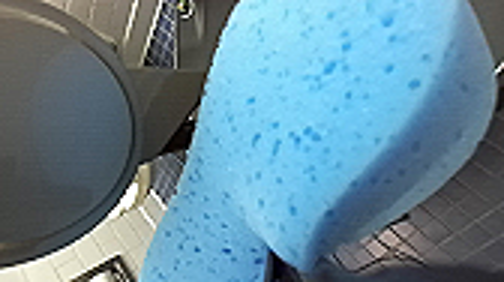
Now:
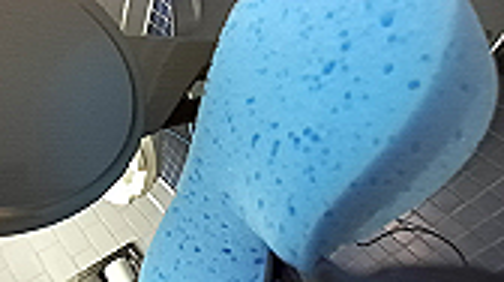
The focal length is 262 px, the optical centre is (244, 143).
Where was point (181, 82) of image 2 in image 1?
[180, 109]
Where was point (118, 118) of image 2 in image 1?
[116, 149]
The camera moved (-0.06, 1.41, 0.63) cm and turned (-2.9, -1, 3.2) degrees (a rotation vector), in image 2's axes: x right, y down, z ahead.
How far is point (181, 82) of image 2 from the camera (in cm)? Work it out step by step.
Same point in image 1: (180, 109)
Lens distortion: small
Corrected for the turn = (180, 109) rotated by (2.9, 1, -3.2) degrees = (182, 99)
Disparity in y = 99 - 82 = 17 px
Pixels from centre = 99 - 143 = -44 px
Depth = (focal length * move down - pixels from centre * move ahead) / disparity = (262 * 1.41 - (-44) * 0.63) / 17 = (369.42 - (-27.72)) / 17 = 397.14 / 17 = 23.4 cm
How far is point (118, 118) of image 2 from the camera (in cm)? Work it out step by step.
Same point in image 1: (116, 149)
Lens distortion: small
Corrected for the turn = (116, 149) rotated by (2.9, 1, -3.2) degrees = (122, 143)
Disparity in y = 143 - 118 = 25 px
Pixels from centre = 143 - 143 = 0 px
Depth = (focal length * move down - pixels from centre * move ahead) / disparity = (262 * 1.41 - 0 * 0.63) / 25 = (369.42 - 0) / 25 = 369.42 / 25 = 14.8 cm
